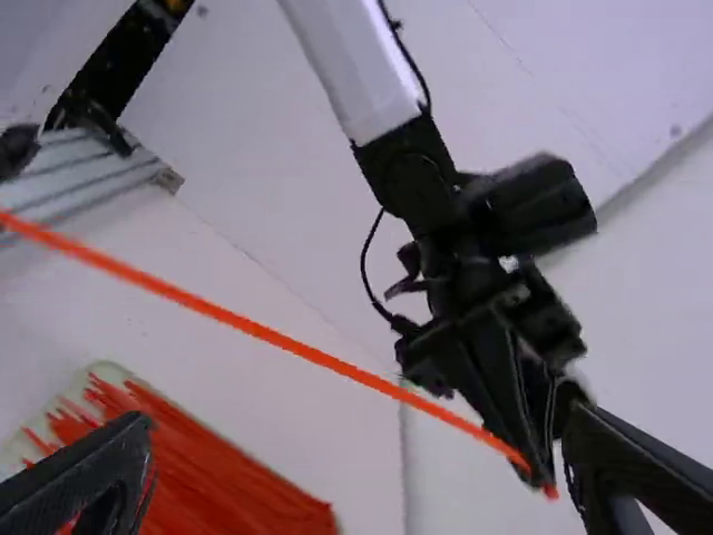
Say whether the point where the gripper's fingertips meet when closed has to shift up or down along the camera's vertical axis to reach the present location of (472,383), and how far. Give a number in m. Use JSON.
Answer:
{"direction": "down", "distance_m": 0.025}

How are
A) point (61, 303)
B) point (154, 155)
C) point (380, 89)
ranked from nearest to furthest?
1. point (380, 89)
2. point (61, 303)
3. point (154, 155)

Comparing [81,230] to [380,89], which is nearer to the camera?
[380,89]

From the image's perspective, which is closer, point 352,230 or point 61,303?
point 61,303

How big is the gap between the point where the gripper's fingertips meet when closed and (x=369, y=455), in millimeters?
688

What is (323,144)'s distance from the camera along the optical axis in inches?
31.49

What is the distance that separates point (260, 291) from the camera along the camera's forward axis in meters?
0.834

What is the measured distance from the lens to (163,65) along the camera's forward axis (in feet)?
2.489

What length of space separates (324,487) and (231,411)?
0.556 feet

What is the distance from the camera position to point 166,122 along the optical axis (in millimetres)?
797

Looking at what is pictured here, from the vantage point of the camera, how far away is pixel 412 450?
2.673 feet

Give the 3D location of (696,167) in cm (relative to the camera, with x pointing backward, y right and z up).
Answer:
(-76.5, 60.0, 18.6)

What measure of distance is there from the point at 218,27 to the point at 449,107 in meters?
0.415

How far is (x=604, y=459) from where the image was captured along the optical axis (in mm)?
81

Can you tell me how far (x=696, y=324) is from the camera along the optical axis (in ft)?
1.841

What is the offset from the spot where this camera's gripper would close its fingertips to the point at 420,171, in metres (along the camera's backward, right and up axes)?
(-0.185, 0.039, 0.100)

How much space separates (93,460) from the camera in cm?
7.5

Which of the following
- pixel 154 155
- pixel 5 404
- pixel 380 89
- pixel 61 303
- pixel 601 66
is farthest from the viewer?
pixel 154 155

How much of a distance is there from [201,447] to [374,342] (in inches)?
20.52

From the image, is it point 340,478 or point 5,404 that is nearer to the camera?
point 5,404

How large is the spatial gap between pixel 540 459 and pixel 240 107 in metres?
0.754

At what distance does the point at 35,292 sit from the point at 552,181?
54.0cm

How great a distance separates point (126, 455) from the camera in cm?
8.5

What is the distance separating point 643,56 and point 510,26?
0.226m

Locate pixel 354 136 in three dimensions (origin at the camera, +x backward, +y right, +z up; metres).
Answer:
(-0.281, -0.002, 0.088)

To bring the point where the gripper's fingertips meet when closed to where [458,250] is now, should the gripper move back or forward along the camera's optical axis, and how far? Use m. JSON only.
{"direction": "forward", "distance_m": 0.196}

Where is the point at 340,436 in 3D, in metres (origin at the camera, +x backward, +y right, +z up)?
(-0.706, -0.028, -0.265)
